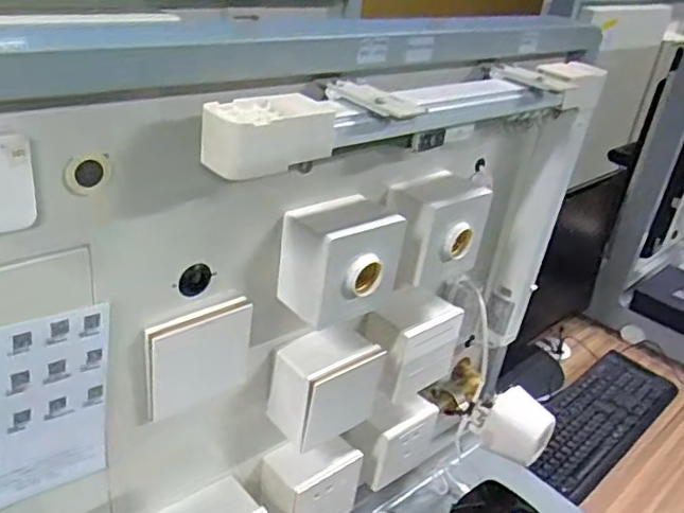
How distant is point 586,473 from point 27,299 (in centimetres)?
92.2

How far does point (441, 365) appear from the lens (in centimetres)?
69.8

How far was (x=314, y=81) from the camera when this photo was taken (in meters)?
0.47

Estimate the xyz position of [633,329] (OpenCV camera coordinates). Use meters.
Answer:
(0.638, 0.159, 1.396)

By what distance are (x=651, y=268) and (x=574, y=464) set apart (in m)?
0.60

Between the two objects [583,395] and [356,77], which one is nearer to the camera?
[356,77]

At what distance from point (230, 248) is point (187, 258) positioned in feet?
0.13

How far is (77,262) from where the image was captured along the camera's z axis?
0.41 metres

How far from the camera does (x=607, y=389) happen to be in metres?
1.21

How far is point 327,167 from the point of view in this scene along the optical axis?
514mm

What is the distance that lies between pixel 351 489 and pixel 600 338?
0.96 metres

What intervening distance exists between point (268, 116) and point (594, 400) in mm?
993

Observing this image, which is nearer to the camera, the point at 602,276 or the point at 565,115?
the point at 565,115

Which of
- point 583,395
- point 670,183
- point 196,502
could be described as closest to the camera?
point 196,502

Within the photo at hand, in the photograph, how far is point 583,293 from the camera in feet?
4.78

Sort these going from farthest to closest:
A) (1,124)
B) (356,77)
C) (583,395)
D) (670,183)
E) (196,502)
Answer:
(670,183) > (583,395) > (196,502) > (356,77) > (1,124)

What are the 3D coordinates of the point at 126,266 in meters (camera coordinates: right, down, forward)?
(-0.147, 0.007, 0.435)

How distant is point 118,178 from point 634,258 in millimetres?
1262

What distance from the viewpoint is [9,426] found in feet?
1.40

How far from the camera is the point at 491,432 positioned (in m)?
0.75

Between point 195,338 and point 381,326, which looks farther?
point 381,326

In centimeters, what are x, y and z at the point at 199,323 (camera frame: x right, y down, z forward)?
(-10.8, 5.1, 48.6)

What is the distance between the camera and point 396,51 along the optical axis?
1.604ft
